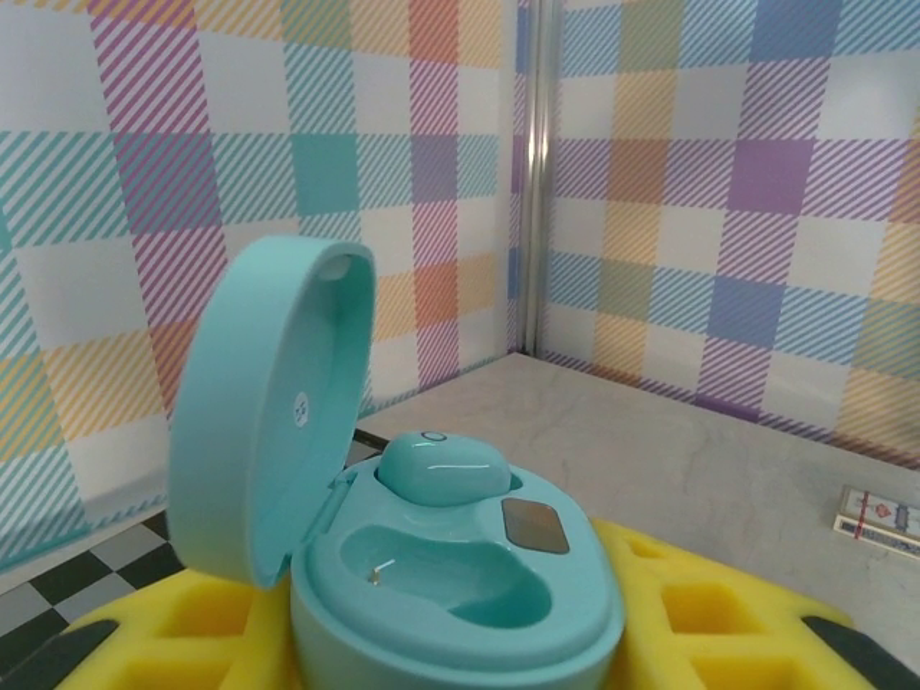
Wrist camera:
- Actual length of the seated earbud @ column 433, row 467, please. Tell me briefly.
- The object referred to as the seated earbud @ column 433, row 467 is roughly 20mm long.
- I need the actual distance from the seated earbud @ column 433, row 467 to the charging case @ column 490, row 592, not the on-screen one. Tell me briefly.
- Straight-line distance, the seated earbud @ column 433, row 467 to the charging case @ column 490, row 592: 19mm.
